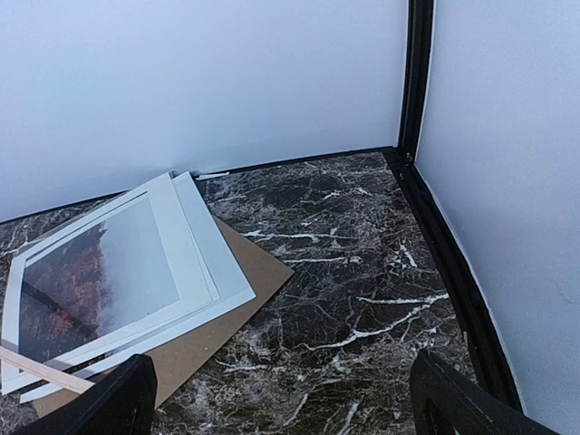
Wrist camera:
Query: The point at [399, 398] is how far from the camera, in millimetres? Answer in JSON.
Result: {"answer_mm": 271}
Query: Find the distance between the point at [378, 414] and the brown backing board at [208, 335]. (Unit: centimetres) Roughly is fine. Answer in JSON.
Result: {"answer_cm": 21}
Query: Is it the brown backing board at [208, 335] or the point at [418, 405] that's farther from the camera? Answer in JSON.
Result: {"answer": "brown backing board at [208, 335]"}
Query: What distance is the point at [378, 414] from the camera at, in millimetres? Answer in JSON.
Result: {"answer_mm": 264}
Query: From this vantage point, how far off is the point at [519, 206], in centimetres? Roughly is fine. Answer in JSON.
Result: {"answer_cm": 28}
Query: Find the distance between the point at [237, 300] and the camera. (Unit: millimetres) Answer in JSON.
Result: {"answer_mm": 373}
